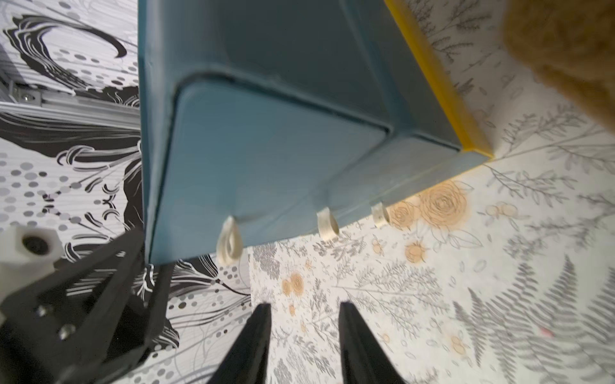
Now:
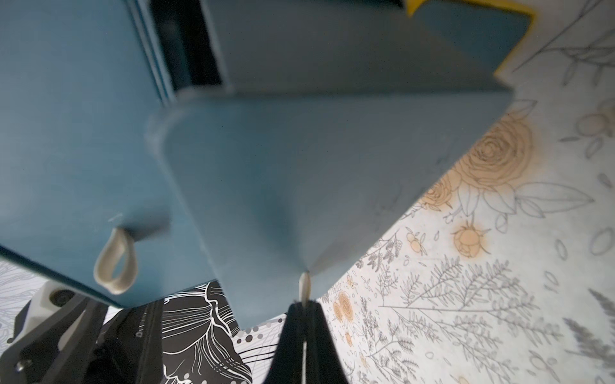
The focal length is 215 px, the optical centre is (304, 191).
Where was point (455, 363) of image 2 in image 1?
[383, 326]
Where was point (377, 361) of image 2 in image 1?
[318, 327]
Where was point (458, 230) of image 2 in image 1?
[410, 245]
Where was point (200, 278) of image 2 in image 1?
hidden
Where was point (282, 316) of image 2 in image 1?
[219, 286]
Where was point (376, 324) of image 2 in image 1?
[325, 300]
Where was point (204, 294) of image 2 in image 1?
hidden
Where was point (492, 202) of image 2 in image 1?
[435, 233]
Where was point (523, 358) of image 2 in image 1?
[426, 321]
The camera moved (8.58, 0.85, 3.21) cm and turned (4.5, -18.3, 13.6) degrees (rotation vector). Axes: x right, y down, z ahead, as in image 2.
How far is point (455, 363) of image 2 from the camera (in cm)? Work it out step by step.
In image 1: (383, 326)
Lens distortion: small, but non-square pixels can throw off triangulation
Depth by eye ≈ 16.7 cm
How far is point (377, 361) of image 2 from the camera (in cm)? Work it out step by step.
In image 1: (318, 327)
Lens distortion: small, but non-square pixels can throw off triangulation
Depth by eye ≈ 27.1 cm
